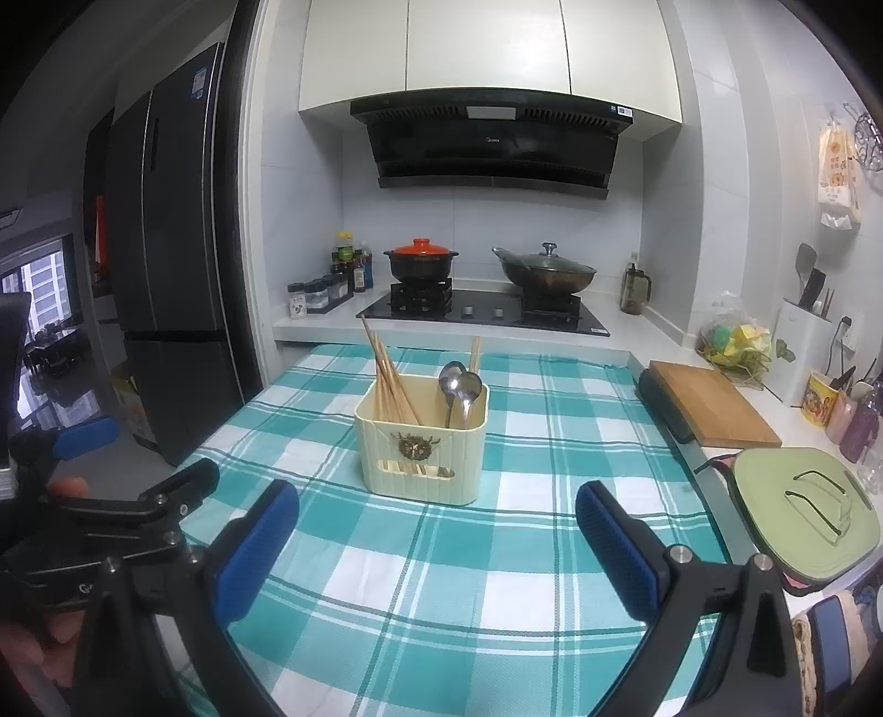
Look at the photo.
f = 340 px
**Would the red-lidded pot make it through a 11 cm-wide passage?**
no

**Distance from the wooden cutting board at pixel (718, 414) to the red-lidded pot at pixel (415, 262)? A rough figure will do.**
91 cm

